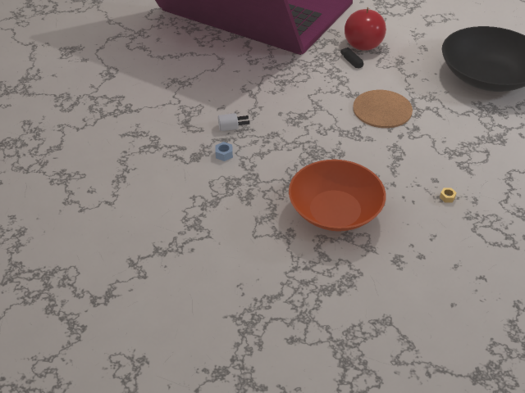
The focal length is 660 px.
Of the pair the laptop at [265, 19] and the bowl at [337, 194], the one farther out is the laptop.
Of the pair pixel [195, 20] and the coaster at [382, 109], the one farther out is pixel [195, 20].
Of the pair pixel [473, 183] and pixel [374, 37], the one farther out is pixel [374, 37].
